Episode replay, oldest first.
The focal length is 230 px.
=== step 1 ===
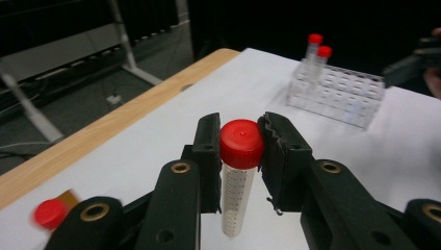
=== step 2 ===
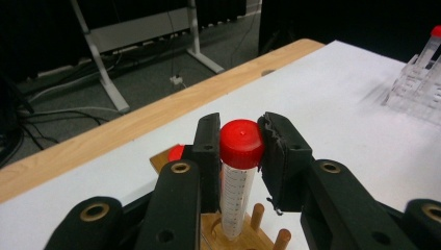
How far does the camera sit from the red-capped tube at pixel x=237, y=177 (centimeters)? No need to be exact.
10 cm
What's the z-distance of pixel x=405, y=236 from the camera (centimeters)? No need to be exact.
5 cm
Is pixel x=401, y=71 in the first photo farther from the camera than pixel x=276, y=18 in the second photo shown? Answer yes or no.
no
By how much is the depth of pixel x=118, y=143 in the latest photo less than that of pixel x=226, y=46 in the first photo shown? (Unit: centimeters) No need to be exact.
114 cm
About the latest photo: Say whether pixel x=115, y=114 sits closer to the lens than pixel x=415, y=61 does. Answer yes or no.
no
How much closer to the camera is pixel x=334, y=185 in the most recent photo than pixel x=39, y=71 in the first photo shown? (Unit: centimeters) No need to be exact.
133 cm
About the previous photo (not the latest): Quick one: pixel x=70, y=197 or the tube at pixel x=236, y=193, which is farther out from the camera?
pixel x=70, y=197
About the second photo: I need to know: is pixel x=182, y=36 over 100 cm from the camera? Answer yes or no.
yes
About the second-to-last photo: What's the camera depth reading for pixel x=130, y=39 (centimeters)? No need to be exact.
215 cm
